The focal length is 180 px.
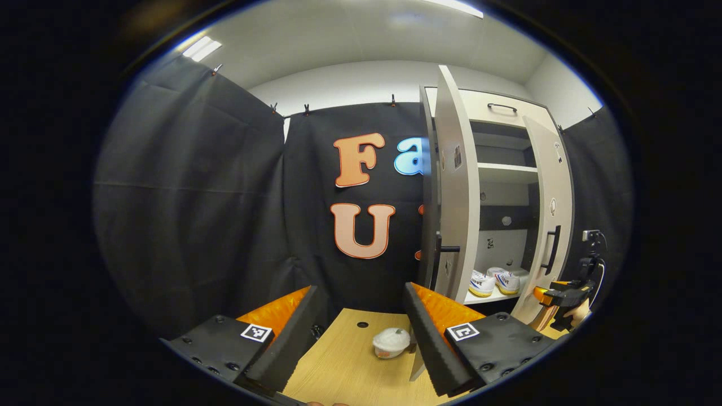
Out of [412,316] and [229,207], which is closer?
[412,316]

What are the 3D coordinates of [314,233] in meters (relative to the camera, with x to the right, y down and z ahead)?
(-0.270, 0.185, 1.006)

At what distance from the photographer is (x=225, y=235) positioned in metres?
0.610

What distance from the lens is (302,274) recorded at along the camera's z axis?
0.953 m

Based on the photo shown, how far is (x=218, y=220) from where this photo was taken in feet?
1.926

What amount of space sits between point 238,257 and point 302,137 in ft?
2.794

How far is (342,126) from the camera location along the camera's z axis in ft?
3.246

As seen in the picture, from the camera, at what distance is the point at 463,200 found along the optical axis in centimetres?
23.3

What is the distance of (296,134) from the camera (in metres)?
1.011

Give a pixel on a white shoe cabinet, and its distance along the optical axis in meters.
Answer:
(502, 186), 0.588 meters

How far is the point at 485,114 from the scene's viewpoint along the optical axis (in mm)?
413

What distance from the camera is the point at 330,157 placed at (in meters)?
0.983

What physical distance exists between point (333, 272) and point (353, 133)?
91.3 centimetres

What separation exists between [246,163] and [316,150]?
428mm

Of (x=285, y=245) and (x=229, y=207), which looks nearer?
(x=229, y=207)

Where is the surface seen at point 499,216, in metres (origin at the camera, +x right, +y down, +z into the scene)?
(0.571, 0.053, 0.585)

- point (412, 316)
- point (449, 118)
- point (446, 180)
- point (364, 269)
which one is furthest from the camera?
point (364, 269)

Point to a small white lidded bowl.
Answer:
(390, 341)

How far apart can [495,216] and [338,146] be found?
2.935ft
